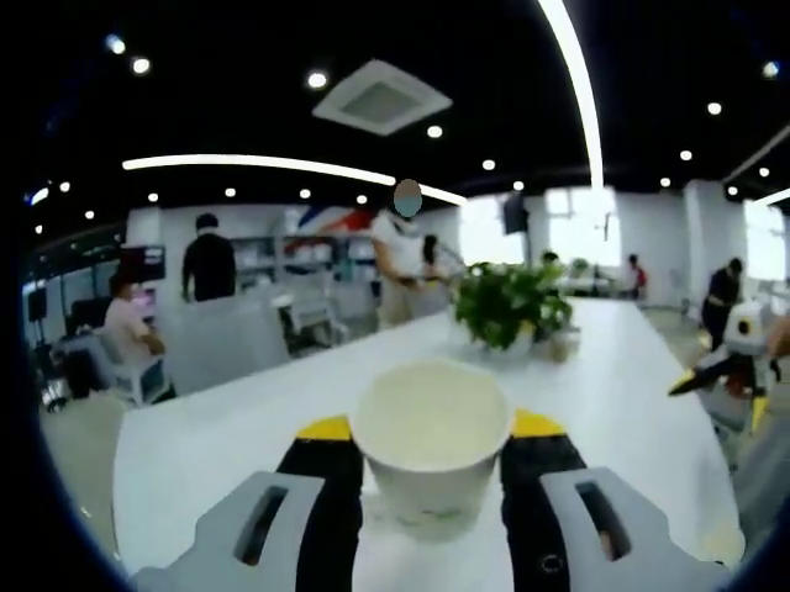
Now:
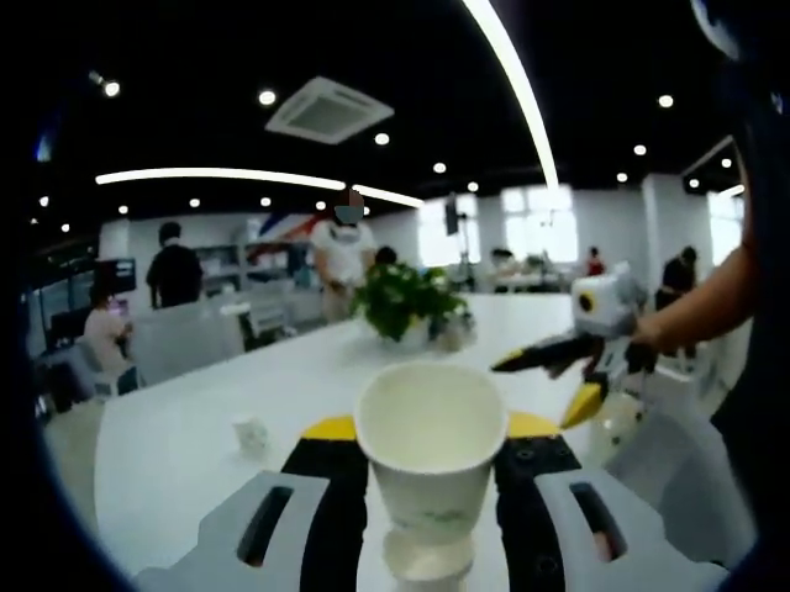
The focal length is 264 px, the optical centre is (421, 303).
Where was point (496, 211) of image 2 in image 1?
[540, 212]
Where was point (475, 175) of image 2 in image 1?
[523, 174]
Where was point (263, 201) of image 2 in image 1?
[302, 193]
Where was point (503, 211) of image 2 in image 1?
[546, 212]
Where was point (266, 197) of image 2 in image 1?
[305, 189]
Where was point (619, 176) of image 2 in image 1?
[662, 181]
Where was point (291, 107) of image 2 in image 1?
[344, 93]
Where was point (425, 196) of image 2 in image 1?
[469, 194]
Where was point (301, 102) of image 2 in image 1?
[355, 88]
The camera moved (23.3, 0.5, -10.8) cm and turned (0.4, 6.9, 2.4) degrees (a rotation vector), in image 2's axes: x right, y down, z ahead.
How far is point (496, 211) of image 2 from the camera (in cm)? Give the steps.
In image 1: (540, 212)
Lens distortion: too large to triangulate
Estimated depth: about 544.8 cm
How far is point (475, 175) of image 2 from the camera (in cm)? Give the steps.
In image 1: (523, 174)
Lens distortion: too large to triangulate
Estimated depth: about 471.6 cm
